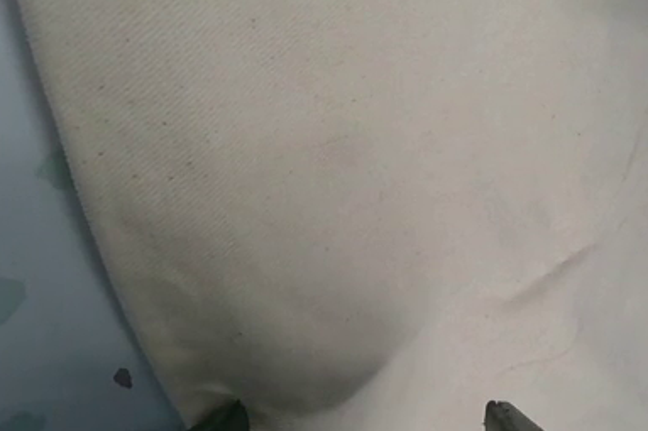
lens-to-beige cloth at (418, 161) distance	16 cm
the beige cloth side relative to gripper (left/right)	Right
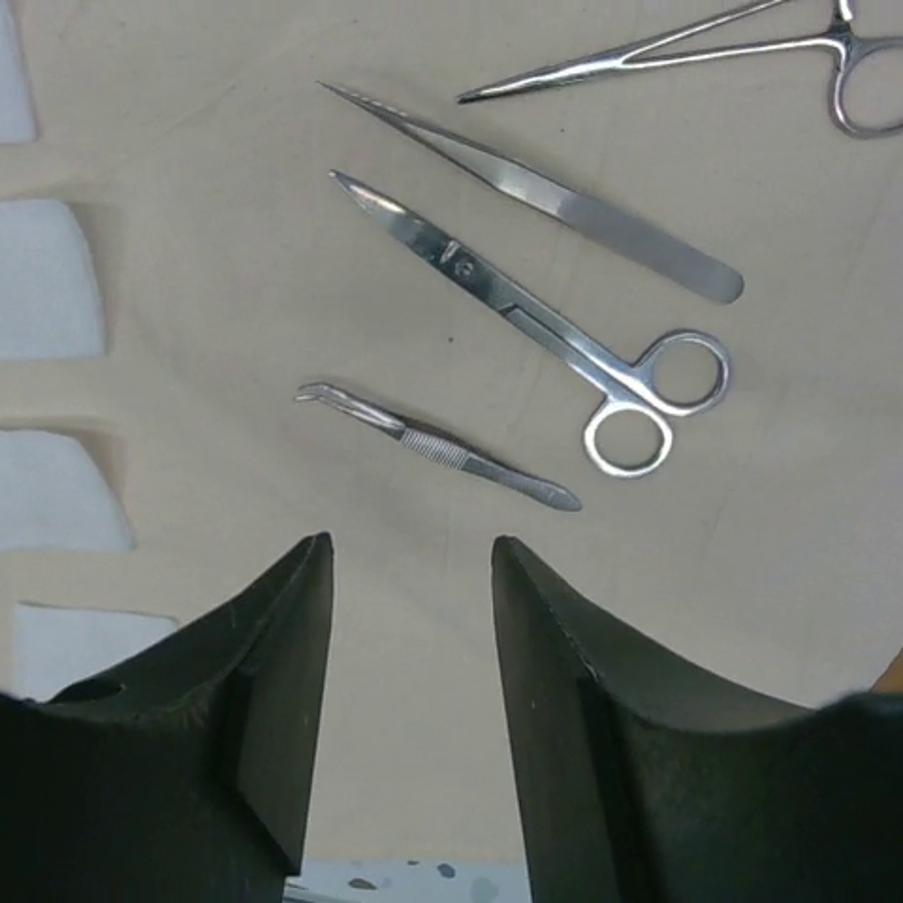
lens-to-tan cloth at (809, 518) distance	25 cm
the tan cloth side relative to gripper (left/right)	Right
